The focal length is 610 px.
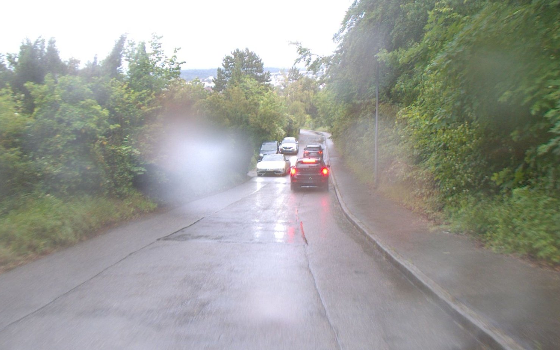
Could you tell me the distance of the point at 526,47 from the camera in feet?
27.7

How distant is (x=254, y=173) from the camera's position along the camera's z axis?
3998cm

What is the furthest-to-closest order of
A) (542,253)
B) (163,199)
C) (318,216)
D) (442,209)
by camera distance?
1. (163,199)
2. (318,216)
3. (442,209)
4. (542,253)

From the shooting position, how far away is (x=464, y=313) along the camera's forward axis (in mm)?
5953

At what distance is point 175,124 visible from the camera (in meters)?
17.2

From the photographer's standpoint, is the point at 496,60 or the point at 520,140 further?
the point at 520,140

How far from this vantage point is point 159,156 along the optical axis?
55.2 feet

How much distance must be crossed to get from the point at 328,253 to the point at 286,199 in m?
11.5

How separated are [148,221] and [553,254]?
8384 millimetres

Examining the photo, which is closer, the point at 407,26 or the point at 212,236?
the point at 212,236

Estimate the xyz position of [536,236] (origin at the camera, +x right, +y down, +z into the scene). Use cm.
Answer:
(337, 77, 807)

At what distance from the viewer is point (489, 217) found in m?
10.4

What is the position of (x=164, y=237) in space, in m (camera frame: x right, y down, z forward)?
(-2.08, 1.07, 10.94)

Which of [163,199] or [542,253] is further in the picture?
[163,199]

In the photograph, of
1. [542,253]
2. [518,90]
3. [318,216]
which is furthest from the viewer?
[318,216]

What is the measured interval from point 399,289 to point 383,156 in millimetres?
18264

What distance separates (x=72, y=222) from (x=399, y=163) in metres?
13.5

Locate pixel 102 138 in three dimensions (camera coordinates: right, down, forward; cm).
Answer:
(-414, -81, 1416)

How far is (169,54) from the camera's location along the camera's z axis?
64.3 ft

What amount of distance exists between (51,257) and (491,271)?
5.98m

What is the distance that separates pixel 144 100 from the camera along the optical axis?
1714cm

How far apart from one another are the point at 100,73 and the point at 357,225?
976cm

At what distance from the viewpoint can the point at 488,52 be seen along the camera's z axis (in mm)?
10404
